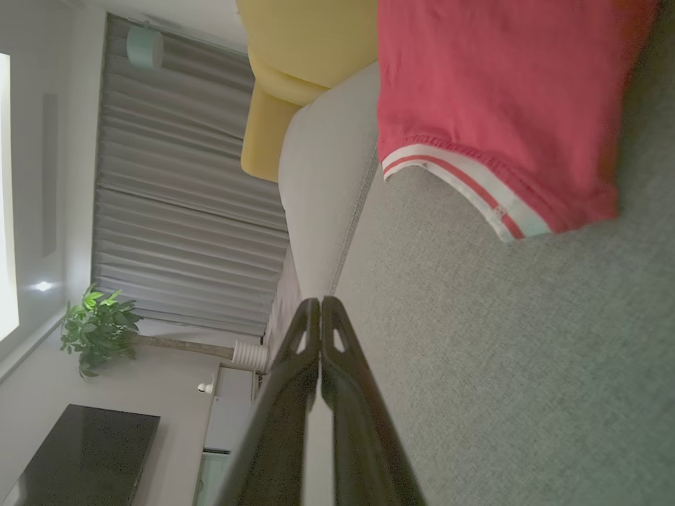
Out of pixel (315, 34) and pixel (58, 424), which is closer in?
Pixel (315, 34).

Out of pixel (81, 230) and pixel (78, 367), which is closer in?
Pixel (78, 367).

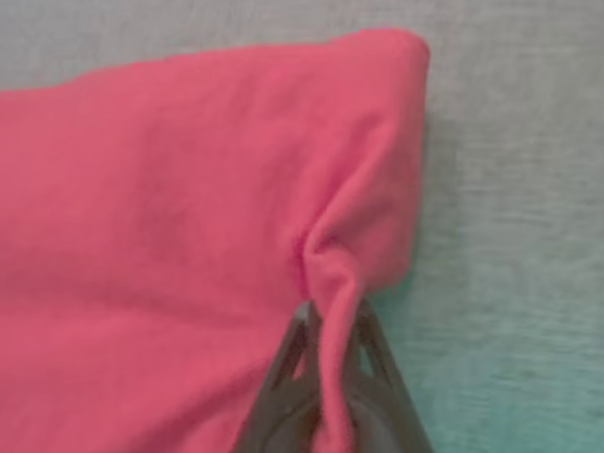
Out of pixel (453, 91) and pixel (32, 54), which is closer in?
Pixel (453, 91).

